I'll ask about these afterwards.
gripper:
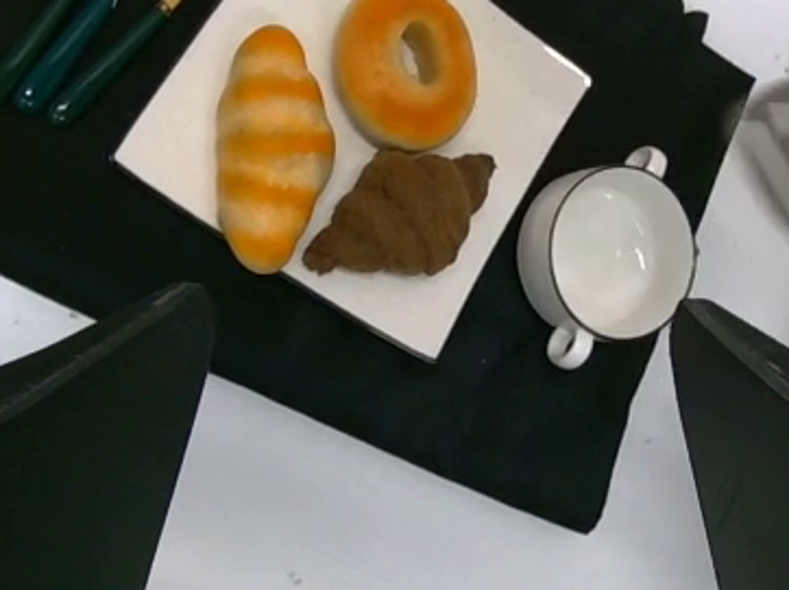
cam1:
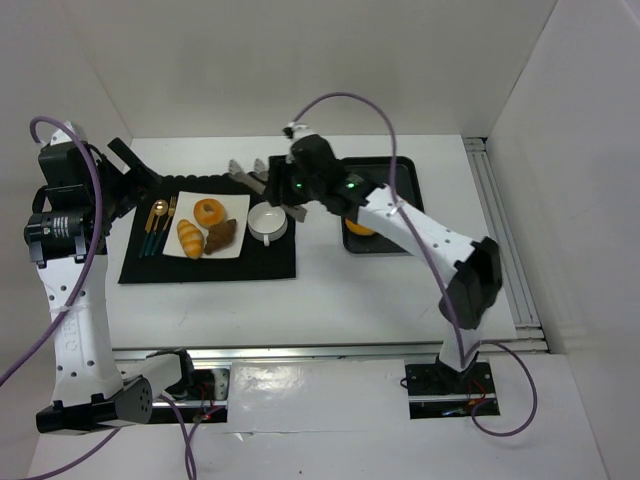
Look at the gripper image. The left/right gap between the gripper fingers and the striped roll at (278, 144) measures 3.8 inches to the left.
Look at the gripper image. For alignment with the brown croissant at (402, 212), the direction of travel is left.
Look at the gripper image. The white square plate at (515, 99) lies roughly 15.7 inches from the fingertips.
